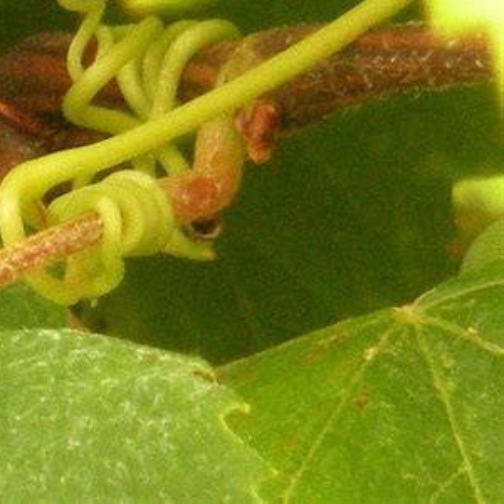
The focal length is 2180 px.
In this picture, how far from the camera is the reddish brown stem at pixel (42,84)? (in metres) 0.221m
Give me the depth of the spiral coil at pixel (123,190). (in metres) 0.197m
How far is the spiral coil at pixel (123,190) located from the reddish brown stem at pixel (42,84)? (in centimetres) 2.8cm
